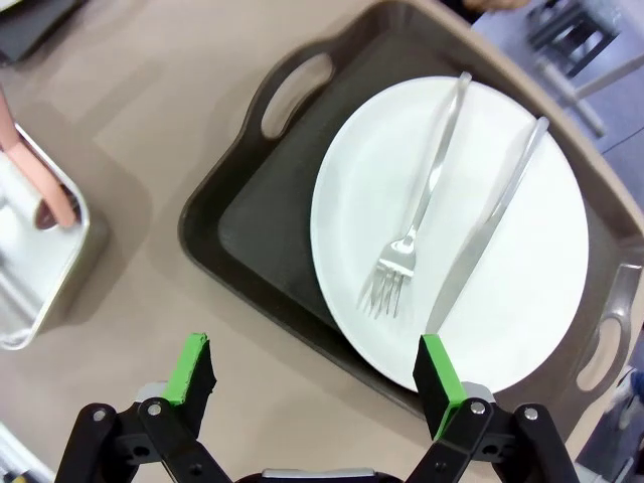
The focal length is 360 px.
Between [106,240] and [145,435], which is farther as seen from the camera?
[106,240]

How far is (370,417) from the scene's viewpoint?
0.266m

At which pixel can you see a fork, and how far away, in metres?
[423, 200], 0.281 metres

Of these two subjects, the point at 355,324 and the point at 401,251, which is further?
the point at 401,251

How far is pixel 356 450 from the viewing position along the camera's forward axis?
0.862ft

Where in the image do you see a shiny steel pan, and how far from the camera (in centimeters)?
(30,262), 23.0 centimeters

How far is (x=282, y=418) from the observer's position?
0.256 m

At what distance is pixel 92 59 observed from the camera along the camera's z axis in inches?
9.77

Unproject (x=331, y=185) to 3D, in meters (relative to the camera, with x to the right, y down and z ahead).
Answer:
(0.006, -0.044, 0.255)

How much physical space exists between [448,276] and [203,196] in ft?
0.643

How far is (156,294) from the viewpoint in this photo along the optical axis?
0.814 feet

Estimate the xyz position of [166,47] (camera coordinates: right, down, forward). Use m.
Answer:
(-0.134, -0.171, 0.260)

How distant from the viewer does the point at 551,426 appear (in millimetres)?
78

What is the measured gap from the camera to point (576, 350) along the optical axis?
301mm

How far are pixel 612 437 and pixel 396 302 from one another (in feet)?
5.307

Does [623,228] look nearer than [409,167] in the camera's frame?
No

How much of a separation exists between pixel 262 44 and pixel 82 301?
254mm

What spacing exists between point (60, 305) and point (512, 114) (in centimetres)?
40.4

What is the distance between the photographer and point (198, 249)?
9.45 inches
